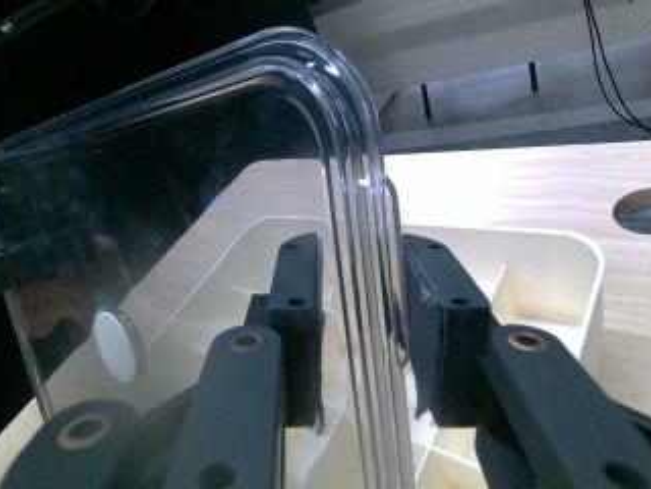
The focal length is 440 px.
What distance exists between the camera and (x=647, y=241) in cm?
30.5

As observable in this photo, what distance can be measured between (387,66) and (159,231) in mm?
1514

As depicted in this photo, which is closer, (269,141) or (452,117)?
(269,141)

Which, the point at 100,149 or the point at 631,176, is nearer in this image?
the point at 100,149

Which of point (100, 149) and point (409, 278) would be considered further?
point (100, 149)

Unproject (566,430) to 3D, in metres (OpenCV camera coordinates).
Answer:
(0.029, 0.022, 0.053)

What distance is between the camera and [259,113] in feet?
0.47

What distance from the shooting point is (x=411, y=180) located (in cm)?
48.3

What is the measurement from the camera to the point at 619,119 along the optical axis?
1324 millimetres

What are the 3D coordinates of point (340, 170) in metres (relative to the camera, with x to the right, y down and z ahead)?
(0.003, -0.016, 0.093)

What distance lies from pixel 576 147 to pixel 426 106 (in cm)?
158.9

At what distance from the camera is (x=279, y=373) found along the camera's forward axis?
0.06m

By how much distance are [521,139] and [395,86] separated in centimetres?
47.7

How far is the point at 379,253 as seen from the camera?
94 mm

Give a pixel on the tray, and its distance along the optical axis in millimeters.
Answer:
(542,265), 266 millimeters

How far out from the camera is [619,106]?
1.35 m

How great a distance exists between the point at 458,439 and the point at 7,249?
0.960 ft

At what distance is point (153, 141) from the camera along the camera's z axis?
7.39 inches
